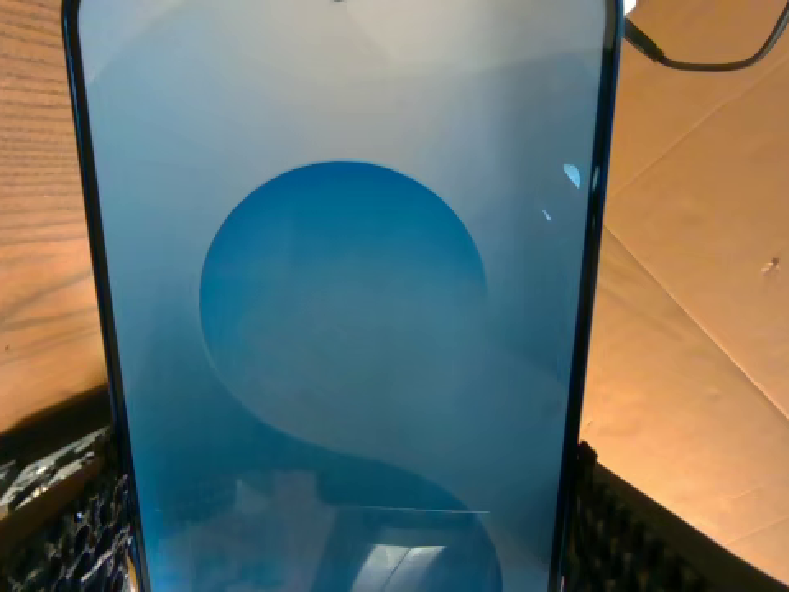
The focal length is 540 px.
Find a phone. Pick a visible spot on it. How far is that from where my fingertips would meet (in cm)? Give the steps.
Where the fingertips would meet: at (345, 486), depth ≈ 9.5 cm
Phone: at (344, 148), depth ≈ 7.2 cm
Forward = object depth - fingertip depth = 7.2 - 9.5 = -2.3 cm
Right of the fingertips ≈ 0.0 cm
Down from the fingertips ≈ -5.4 cm
Total distance = √(forward² + right² + down²) = √((-2.3)² + 0.0² + (-5.4)²) = 5.9 cm
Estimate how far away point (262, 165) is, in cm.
7.3
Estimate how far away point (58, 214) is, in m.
0.21
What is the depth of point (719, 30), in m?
0.66
